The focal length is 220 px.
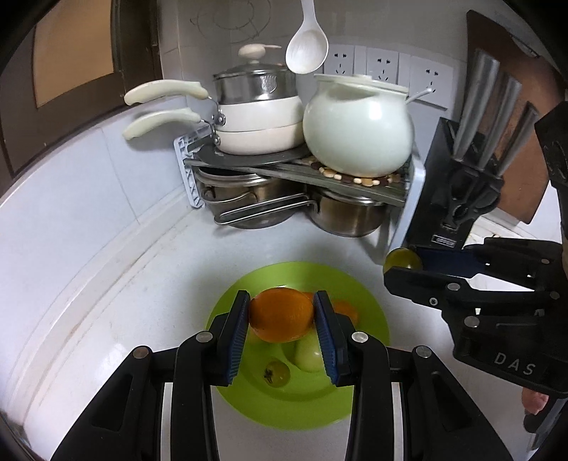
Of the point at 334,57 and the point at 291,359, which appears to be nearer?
the point at 291,359

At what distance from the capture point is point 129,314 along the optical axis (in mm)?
262

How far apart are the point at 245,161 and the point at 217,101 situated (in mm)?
121

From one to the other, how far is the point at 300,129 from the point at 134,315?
15.09 inches

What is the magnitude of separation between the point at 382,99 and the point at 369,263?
0.24m

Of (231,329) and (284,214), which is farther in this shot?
(284,214)

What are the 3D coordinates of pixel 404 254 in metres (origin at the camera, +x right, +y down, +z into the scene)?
(0.078, 0.009, 0.122)

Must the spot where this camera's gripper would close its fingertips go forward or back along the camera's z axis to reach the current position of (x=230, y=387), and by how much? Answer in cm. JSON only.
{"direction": "forward", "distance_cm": 5.7}

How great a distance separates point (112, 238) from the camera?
0.975 feet

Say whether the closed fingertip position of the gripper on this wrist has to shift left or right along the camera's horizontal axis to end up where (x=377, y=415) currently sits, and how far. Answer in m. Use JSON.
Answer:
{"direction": "right", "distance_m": 0.026}

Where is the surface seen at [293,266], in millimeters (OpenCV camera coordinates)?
(16, 37, 303)

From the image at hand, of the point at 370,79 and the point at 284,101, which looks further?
the point at 284,101

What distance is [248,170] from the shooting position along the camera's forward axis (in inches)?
12.01

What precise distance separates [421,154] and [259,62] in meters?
0.35

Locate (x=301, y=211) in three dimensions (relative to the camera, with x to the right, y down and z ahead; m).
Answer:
(0.039, -0.058, 0.429)

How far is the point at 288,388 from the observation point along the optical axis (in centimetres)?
19.5

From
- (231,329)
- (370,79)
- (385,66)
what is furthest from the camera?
(385,66)

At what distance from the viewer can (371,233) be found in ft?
1.23

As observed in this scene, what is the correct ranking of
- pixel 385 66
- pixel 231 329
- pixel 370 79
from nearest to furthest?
pixel 231 329 < pixel 370 79 < pixel 385 66

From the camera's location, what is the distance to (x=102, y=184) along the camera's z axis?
0.826 ft

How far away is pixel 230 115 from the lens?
0.28 meters

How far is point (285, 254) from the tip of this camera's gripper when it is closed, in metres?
0.22

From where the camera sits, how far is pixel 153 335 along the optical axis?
24.2cm

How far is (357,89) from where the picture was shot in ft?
0.58

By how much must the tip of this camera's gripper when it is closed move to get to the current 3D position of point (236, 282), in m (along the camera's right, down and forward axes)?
(-0.059, 0.022, 0.154)

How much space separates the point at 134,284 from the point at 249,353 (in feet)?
0.77

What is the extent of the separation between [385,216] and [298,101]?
25.0cm
